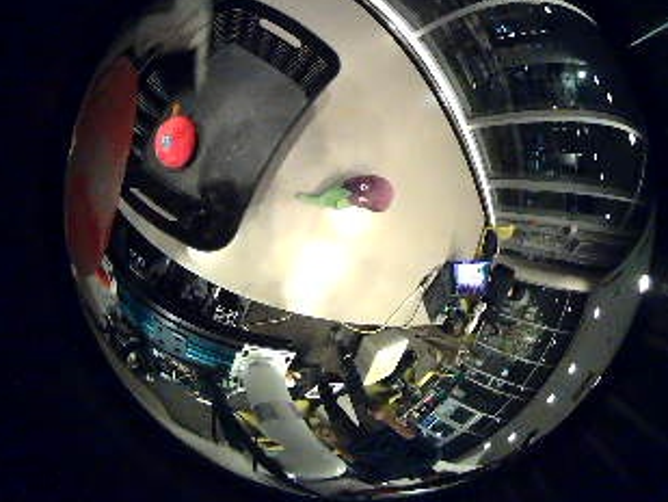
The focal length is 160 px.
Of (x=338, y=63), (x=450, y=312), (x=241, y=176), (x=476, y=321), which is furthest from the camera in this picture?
(x=476, y=321)

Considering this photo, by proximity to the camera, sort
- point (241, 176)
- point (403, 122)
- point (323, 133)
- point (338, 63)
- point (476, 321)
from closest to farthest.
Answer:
point (338, 63) < point (241, 176) < point (323, 133) < point (403, 122) < point (476, 321)

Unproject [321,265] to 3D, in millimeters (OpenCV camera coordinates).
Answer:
(-33, 36, 425)

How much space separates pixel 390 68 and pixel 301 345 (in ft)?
6.017

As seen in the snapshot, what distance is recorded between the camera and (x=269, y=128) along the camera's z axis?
25.7cm

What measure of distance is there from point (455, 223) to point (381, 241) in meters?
0.550

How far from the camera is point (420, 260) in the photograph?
0.636 metres

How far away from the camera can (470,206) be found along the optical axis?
78.0 centimetres

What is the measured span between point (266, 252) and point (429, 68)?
6.020 ft

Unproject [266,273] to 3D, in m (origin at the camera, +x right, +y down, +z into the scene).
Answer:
(-0.152, 0.056, 0.371)

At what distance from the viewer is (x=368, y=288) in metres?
0.534

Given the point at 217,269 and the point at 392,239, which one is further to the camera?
the point at 392,239

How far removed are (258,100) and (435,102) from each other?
703 millimetres

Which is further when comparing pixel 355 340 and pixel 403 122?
pixel 355 340

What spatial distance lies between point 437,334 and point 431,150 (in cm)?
177.0

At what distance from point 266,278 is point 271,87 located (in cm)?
41.9

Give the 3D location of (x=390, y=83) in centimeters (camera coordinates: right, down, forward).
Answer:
(16.4, -51.5, 30.9)

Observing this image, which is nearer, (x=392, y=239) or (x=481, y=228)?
(x=392, y=239)

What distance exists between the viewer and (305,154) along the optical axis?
0.312m

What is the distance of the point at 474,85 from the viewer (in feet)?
2.676

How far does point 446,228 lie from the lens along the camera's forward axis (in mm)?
678

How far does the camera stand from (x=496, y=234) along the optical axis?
1.706m

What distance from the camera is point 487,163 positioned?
5.173 ft
